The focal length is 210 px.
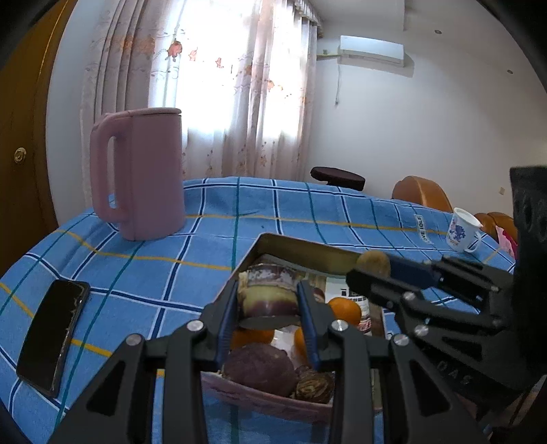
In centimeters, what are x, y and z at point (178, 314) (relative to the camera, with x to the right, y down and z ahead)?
(-9.2, 8.3, 19.0)

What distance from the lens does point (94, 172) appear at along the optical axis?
0.20 m

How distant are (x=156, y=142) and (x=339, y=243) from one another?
35.0cm

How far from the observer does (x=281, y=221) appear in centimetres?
40.8

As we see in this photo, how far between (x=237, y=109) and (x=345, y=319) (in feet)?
4.62

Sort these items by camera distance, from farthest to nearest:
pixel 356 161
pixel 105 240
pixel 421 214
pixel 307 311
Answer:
pixel 356 161 > pixel 421 214 > pixel 105 240 > pixel 307 311

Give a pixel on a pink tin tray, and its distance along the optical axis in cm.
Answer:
(301,252), 27.5 cm

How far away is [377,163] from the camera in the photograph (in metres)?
2.20

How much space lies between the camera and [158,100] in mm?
740

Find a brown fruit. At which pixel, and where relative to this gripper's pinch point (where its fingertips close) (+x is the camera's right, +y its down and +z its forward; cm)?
[315,384], offset (3.5, 7.4, -1.1)

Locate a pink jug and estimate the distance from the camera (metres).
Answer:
[140,178], 0.267 metres

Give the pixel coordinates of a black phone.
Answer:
[53, 333]

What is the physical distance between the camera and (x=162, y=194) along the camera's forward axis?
30.4 centimetres

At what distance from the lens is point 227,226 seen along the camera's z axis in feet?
1.23

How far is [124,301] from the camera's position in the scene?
18.6 centimetres

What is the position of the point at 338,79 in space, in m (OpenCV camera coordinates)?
(0.893, -1.933, 1.972)

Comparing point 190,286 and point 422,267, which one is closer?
point 422,267

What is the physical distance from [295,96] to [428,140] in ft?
5.42

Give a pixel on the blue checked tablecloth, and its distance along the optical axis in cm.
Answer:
(291, 208), 43.0 cm

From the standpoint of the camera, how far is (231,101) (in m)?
1.18

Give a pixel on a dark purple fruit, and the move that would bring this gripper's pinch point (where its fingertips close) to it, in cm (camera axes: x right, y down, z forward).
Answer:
[258, 367], offset (-0.5, 4.7, -2.1)

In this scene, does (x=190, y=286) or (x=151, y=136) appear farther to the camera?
(x=151, y=136)

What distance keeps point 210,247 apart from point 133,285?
13.2cm
